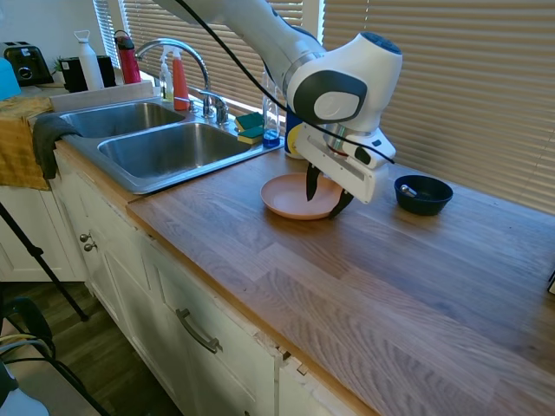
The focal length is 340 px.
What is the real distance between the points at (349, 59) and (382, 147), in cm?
16.0
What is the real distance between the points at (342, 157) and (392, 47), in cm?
19.7
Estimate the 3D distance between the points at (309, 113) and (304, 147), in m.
0.188
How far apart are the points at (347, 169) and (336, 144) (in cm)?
5.8
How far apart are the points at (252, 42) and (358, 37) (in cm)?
15.3
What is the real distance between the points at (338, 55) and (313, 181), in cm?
27.7
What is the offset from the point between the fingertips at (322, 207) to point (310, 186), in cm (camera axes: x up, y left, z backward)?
4.3, 2.5, 1.5
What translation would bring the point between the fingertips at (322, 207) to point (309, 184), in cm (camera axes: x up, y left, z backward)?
4.9, 2.9, 1.4
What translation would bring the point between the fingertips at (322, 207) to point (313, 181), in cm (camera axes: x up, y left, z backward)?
5.3, 2.1, 2.7
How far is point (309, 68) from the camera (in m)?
0.464
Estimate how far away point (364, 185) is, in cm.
59.3
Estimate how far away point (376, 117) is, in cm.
54.1
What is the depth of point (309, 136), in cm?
65.4
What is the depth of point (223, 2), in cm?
35.7
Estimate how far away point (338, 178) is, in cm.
63.3
